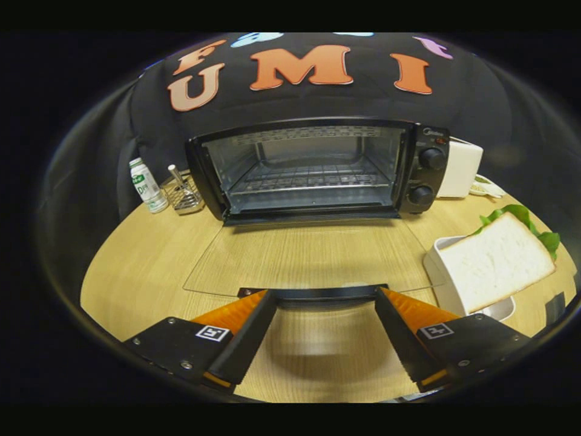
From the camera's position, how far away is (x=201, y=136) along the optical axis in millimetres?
241

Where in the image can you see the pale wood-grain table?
[144, 260]

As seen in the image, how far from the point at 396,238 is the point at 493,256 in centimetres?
15.3

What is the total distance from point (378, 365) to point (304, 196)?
0.299 meters

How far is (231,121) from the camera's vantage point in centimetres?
71.8

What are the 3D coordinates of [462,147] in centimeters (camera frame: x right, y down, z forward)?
(30.0, -15.6, 23.5)

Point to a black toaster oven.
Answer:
(320,169)

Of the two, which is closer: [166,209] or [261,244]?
[261,244]

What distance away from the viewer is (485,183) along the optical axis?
1.101 ft

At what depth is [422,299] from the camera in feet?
0.589

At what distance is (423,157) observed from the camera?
0.207 m

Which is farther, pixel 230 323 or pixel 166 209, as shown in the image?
pixel 166 209

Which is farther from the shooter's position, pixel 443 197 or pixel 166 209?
pixel 166 209

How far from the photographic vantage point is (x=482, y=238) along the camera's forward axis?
156mm

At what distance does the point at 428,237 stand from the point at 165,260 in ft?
1.535

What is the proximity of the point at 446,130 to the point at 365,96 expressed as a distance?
0.554 meters

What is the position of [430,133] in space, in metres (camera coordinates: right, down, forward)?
(0.171, -0.130, 0.186)

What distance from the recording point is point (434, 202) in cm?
32.4

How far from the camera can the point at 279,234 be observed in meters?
0.322
